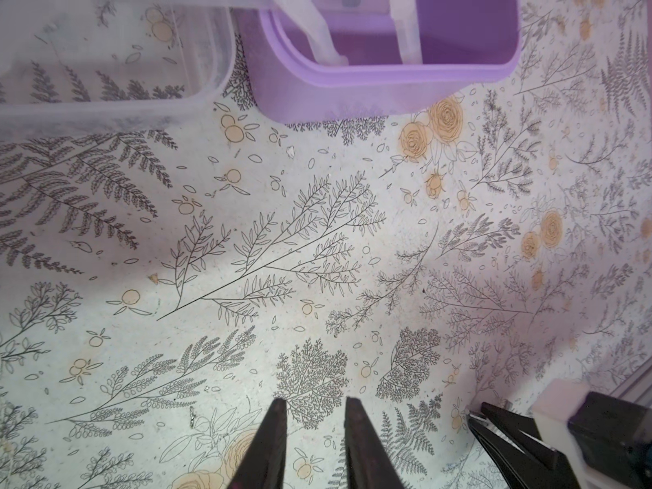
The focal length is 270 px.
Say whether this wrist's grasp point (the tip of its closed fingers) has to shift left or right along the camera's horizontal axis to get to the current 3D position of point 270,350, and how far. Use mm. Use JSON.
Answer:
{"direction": "left", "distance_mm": 35}

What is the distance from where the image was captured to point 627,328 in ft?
1.30

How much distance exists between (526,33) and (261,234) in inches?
12.60

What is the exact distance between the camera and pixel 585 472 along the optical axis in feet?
0.53

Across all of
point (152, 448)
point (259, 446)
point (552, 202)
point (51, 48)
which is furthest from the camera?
point (552, 202)

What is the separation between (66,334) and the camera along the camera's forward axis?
139 mm

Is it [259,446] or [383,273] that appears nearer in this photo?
[259,446]

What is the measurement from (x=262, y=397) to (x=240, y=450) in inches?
1.37

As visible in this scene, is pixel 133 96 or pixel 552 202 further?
pixel 552 202

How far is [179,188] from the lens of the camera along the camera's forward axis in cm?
16.0

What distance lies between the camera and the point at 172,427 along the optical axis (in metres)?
0.16

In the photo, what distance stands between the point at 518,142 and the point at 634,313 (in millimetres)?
333

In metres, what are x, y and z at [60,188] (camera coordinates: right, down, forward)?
(-0.137, -0.027, 0.137)

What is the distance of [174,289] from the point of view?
0.16 meters

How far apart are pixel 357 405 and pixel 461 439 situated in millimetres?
253

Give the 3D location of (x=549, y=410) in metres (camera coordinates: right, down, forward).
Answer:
(0.137, 0.095, 0.169)

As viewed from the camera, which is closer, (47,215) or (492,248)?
(47,215)

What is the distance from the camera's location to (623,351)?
0.39 metres

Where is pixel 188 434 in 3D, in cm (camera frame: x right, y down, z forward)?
(-8.6, 11.2, 16.4)

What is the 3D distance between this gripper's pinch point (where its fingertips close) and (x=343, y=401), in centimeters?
13.3

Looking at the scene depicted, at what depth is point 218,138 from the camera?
168mm

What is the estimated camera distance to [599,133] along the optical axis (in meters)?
0.34

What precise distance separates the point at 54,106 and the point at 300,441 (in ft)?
0.79

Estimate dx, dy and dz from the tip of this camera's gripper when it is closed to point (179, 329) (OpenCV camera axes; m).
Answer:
(-0.085, -0.006, 0.069)

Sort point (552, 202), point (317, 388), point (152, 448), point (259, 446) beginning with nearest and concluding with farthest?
point (259, 446) < point (152, 448) < point (317, 388) < point (552, 202)

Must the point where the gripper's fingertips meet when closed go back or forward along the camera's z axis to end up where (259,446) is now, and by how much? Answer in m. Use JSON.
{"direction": "back", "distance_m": 0.023}

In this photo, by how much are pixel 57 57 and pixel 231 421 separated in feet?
0.70
